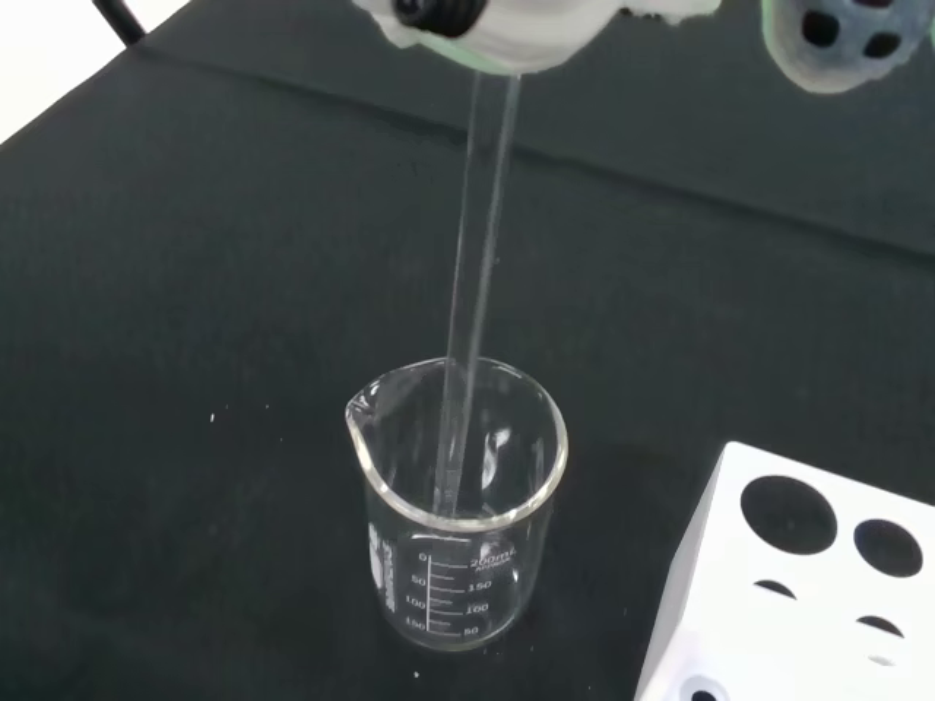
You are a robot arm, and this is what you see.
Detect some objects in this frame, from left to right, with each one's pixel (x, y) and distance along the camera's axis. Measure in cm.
1. clear glass beaker: [456, 583], 29.6 cm
2. white rack with holes: [788, 580], 27.2 cm

